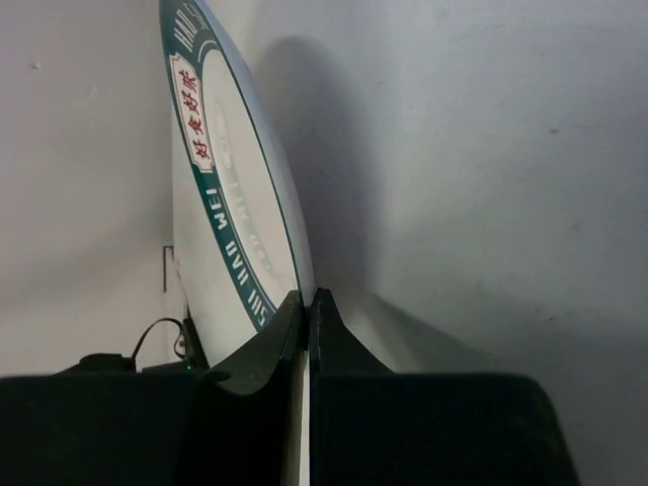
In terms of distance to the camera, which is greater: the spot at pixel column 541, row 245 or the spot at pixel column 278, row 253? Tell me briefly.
The spot at pixel column 278, row 253.
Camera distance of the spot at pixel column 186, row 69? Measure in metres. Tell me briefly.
The camera is 0.212 m from the spot at pixel column 186, row 69.
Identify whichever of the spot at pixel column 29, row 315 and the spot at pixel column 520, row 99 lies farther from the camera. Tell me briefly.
I think the spot at pixel column 29, row 315.
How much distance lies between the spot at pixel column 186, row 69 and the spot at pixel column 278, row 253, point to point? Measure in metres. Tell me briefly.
roughly 0.112 m
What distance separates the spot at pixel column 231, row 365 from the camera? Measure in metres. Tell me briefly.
The spot at pixel column 231, row 365 sits about 0.080 m away.
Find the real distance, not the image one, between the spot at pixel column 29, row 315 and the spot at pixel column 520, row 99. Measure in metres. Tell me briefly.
Around 0.801 m, point to point.
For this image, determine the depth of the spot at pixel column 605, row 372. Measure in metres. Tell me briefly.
The camera is 0.071 m from the spot at pixel column 605, row 372.
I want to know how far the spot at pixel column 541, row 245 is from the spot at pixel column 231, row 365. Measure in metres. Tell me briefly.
It's about 0.067 m.
